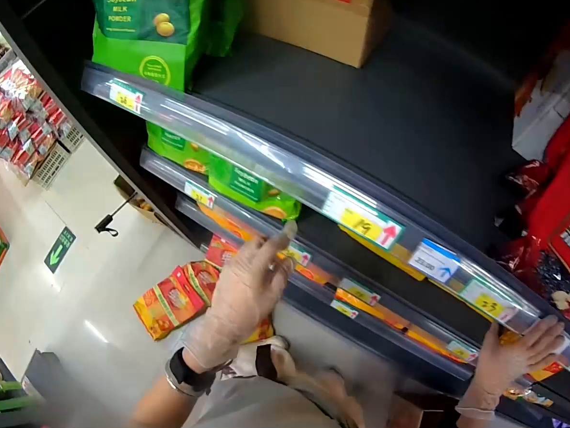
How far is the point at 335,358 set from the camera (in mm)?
1243

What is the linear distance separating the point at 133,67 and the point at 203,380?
42.8cm

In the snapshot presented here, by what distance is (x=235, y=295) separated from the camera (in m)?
0.312

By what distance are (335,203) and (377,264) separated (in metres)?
0.281

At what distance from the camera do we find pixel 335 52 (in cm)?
36.6

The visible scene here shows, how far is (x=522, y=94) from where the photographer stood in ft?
1.138

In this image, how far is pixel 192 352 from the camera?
11.93 inches

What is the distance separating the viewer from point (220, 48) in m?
0.369

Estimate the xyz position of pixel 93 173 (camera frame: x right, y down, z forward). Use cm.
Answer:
(-142.5, -32.0, 187.1)

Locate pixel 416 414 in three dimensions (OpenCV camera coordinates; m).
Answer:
(0.538, 0.787, 0.901)

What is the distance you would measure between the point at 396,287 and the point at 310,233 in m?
0.202

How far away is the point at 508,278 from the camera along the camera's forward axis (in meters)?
0.265

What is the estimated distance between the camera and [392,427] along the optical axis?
106.1 centimetres

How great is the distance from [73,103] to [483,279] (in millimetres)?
722

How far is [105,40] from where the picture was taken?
329mm

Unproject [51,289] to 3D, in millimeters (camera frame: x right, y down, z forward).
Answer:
(-1425, 450, 1364)

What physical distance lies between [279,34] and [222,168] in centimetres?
26.9
